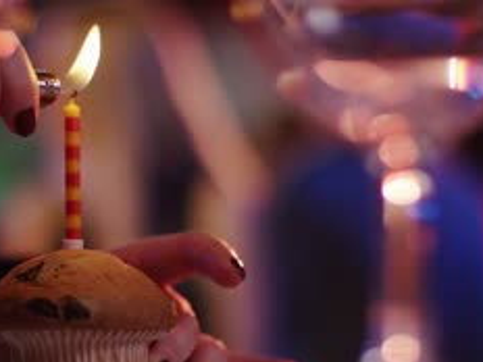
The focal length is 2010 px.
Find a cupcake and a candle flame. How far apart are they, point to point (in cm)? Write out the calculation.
Cupcake: at (69, 338), depth ≈ 70.4 cm
Candle flame: at (84, 61), depth ≈ 73.3 cm
Offset in the image plane ≈ 10.0 cm
Depth offset = 73.3 - 70.4 = 2.9 cm
Straight-line distance = √(offset in the image plane² + depth offset²) = √(10.0² + 2.9²) = 10.4 cm
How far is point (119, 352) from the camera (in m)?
0.717
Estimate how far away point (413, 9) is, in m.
0.619
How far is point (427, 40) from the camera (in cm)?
62.5
